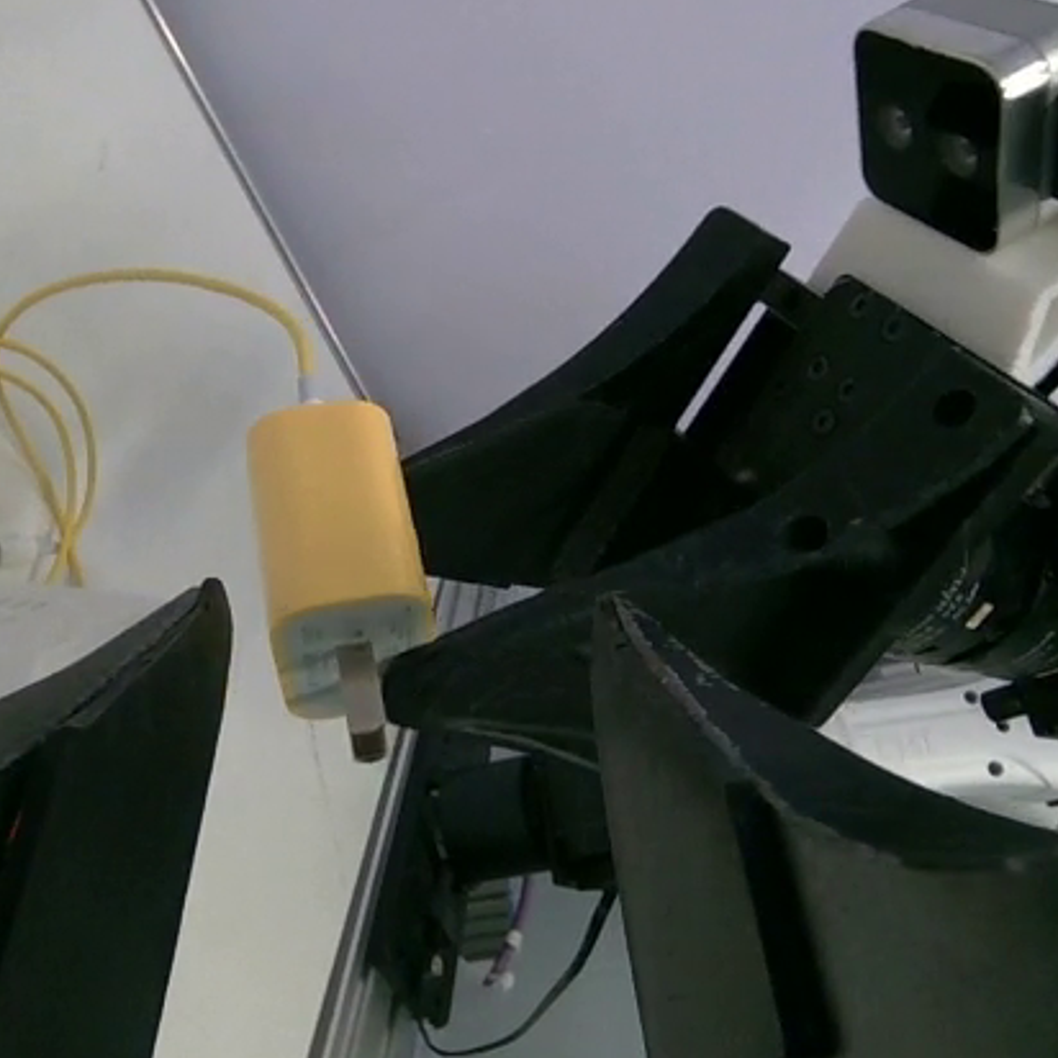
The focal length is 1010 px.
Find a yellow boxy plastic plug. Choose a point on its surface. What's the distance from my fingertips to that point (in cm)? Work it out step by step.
Where the fingertips would meet: pixel (408, 614), depth ≈ 14.9 cm
Yellow boxy plastic plug: pixel (345, 589), depth ≈ 16.3 cm
Ahead = object depth - fingertip depth = 16.3 - 14.9 = 1.4 cm
Right of the fingertips ≈ -1.1 cm
Down from the fingertips ≈ -0.2 cm
Distance = sqrt(ahead^2 + right^2 + down^2) = sqrt(1.4^2 + (-1.1)^2 + (-0.2)^2) = 1.8 cm
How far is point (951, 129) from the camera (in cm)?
19.4
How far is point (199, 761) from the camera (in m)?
0.136
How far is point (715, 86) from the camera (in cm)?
59.5
